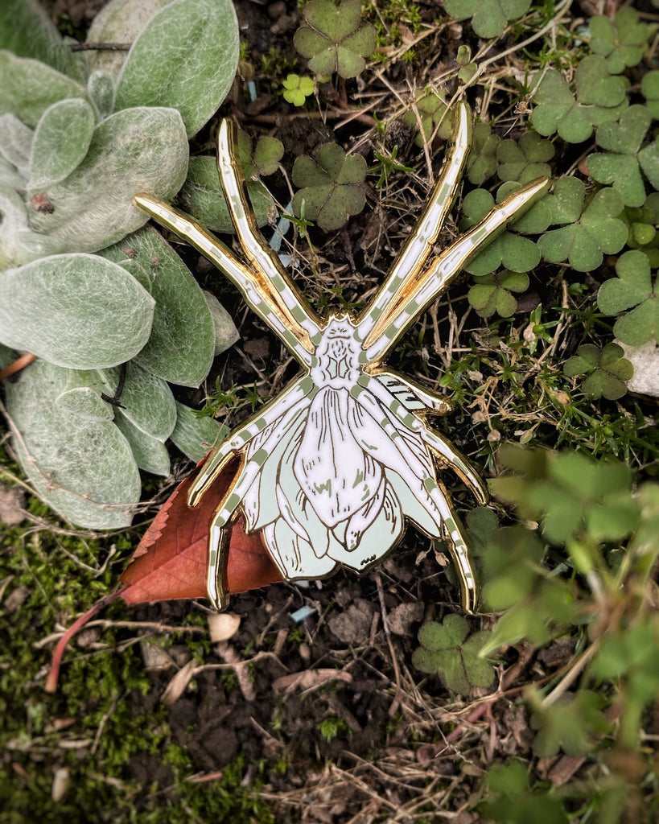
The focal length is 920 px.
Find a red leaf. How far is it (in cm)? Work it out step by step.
Pixel: (181, 559)
Endpoints: (44, 688), (242, 518)
Apparent size = √((242 − 44)² + (688 − 518)²) = 261 px
True size ≈ 3.2 cm
Distance = focal length × true size / apparent size = 920 × 3.2 / 261 = 11.3 cm
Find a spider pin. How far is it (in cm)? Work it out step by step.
Pixel: (340, 400)
Endpoints: (319, 577), (459, 107)
Apparent size = √((459 − 319)² + (577 − 107)²) = 490 px
True size ≈ 5.4 cm
Distance = focal length × true size / apparent size = 920 × 5.4 / 490 = 10.1 cm
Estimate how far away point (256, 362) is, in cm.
11.7
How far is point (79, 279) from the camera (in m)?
0.099
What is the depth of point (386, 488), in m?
0.103
